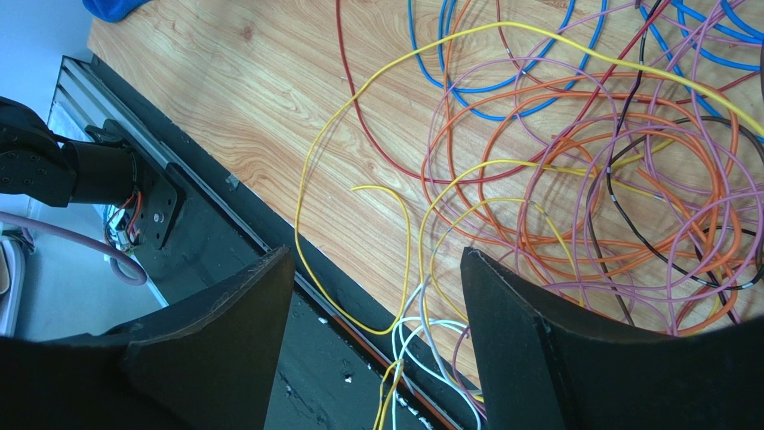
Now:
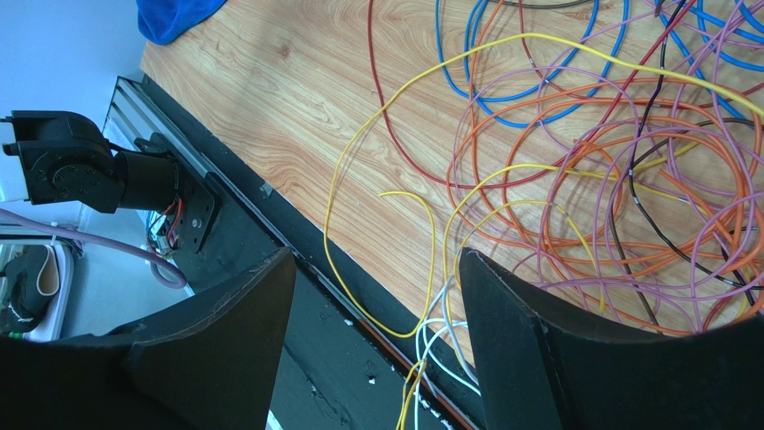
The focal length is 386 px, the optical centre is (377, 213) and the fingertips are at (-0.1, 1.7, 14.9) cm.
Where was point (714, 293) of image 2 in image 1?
[687, 291]
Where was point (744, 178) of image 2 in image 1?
[720, 178]
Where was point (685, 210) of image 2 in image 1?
[660, 207]
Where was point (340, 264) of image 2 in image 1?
[312, 260]
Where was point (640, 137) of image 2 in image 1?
[619, 135]
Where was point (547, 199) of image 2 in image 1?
[524, 196]
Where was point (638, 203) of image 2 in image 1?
[615, 201]
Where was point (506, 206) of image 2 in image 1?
[483, 203]
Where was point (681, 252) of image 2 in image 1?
[656, 251]
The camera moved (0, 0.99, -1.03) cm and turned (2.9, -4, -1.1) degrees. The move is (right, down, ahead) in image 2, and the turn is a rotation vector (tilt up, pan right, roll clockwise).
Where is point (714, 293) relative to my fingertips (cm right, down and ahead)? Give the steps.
Same point in image 1: (687, 291)
Lens distortion: small
With the camera's turn undone = (687, 291) rotated by (-2.9, 4, 1.1) degrees = (737, 324)
Parallax in y = 324 − 293 = 31 px
Pixels from centre = 324 − 213 = 111 px
Depth = (focal length × move down − pixels from centre × move ahead) / parallax = (386 × 0.99 − 111 × (-1.03)) / 31 = (382.14 − (-114.33)) / 31 = 496.47 / 31 = 16.0 cm
Right of the camera ≈ 14.2 cm
Down from the camera ≈ 3.4 cm
From the fingertips = (right, down, depth) − fingertips = (14.2, 3.4, 16.0) − (-0.1, 1.7, 14.9) = (14.3, 1.7, 1.1) cm
Between the fingers? no
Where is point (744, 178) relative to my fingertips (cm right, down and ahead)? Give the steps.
Same point in image 1: (720, 178)
Lens distortion: small
With the camera's turn undone = (720, 178) rotated by (-2.9, 4, 1.1) degrees = (771, 203)
Parallax in x = 771 − 744 = 27 px
Pixels from centre = 771 − 377 = 394 px
Depth = (focal length × move right − pixels from centre × move ahead) / parallax = (386 × 0 − 394 × (-1.03)) / 27 = (0 − (-405.82)) / 27 = 405.82 / 27 = 15.0 cm
Right of the camera = (x − centre x) × depth / focal length = (744 − 377) × 15.0 / 386 = 14.3 cm
Down from the camera = (y − centre y) × depth / focal length = (178 − 213) × 15.0 / 386 = -1.4 cm
From the fingertips = (right, down, depth) − fingertips = (14.3, -1.4, 15.0) − (-0.1, 1.7, 14.9) = (14.4, -3.1, 0.1) cm
Between the fingers? no
